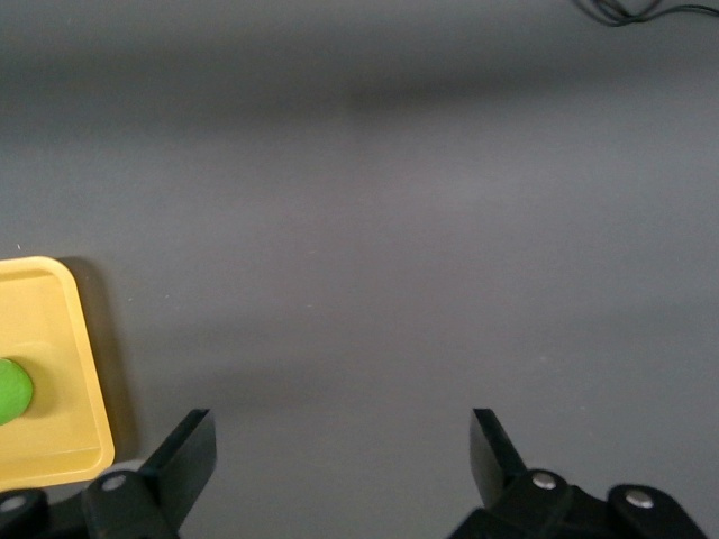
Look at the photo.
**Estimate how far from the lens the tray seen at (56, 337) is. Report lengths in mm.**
502 mm.

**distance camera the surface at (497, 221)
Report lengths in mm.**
506 mm.

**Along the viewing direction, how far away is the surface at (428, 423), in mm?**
538 mm.

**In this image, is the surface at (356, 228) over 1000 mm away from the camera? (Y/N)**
N.

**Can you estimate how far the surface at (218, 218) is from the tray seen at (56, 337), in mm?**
237 mm.

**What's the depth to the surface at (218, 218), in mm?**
492 mm.

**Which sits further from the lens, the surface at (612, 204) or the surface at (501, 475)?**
The surface at (612, 204).

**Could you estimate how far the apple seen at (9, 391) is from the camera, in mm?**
471 mm.

